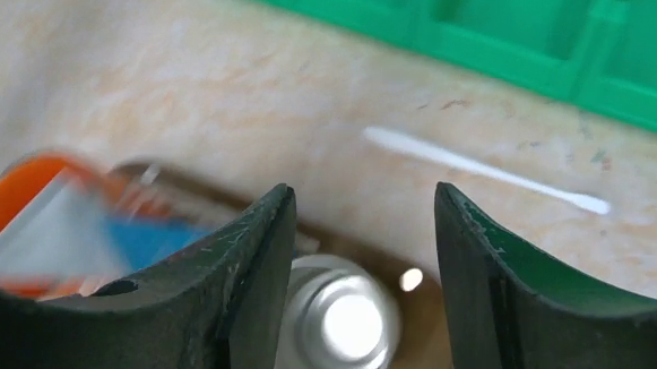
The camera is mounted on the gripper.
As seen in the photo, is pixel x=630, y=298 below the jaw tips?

yes

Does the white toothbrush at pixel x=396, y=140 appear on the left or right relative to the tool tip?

right

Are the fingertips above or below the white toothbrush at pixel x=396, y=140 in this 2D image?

below

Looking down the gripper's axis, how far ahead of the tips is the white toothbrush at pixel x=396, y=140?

roughly 15.7 cm

